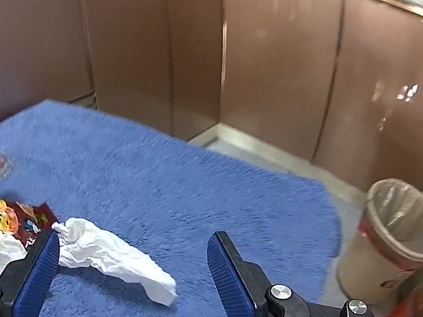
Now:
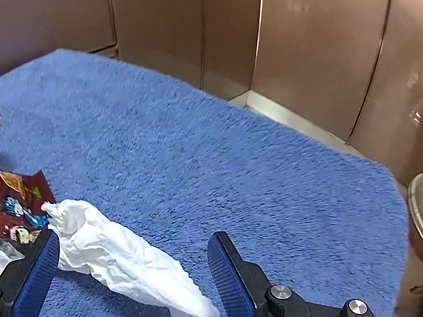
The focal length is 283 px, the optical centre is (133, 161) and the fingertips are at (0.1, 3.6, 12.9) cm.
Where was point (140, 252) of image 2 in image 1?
[121, 247]
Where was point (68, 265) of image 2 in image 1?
[74, 262]
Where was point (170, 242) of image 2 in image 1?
[142, 245]
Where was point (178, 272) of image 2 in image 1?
[146, 257]
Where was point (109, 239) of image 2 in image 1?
[101, 239]
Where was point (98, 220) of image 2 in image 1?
[94, 228]
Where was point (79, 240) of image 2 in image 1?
[82, 242]
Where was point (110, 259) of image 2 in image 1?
[103, 251]
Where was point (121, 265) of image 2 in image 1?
[110, 254]
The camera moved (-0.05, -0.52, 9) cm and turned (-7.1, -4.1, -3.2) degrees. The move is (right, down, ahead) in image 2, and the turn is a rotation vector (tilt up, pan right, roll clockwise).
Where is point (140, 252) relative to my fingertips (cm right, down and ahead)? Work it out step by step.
In image 1: (121, 247)
Lens distortion: small
With the camera's turn undone = (121, 247) rotated by (7.1, 4.1, 3.2) degrees = (138, 210)
Shift in y = 210 - 252 = -42 px
Pixels from centre = 210 - 161 = 49 px
Depth = (focal length * move down - pixels from centre * move ahead) / shift = (283 * (-0.52) - 49 * 9) / (-42) = (-147.16 - 441) / (-42) = -588.16 / (-42) = 14.0 cm
Right of the camera ≈ 0.3 cm
Down from the camera ≈ 4.7 cm
From the fingertips = (right, down, depth) - fingertips = (0.3, 4.7, 14.0) - (0.1, 3.6, 12.9) = (0.2, 1.1, 1.1) cm
If I closed now, would that point be between the fingertips? maybe
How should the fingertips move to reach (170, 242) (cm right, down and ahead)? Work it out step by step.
In image 1: (142, 245)
Lens distortion: too large to triangulate
Depth ≈ 19.0 cm
Right of the camera ≈ 2.6 cm
Down from the camera ≈ 5.6 cm
From the fingertips = (right, down, depth) - fingertips = (2.6, 5.6, 19.0) - (0.1, 3.6, 12.9) = (2.5, 2.0, 6.1) cm
If I closed now, would that point be between the fingertips? no
